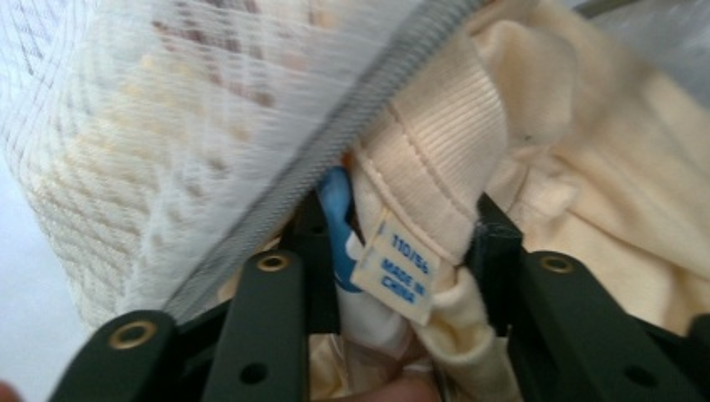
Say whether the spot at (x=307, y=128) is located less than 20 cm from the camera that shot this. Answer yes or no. yes
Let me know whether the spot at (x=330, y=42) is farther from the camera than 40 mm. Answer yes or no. yes
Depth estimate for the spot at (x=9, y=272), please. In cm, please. 12.3 cm
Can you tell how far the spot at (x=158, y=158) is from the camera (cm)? 8.7 cm
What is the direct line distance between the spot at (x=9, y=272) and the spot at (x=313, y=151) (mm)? 124 mm
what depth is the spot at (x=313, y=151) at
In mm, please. 76 mm
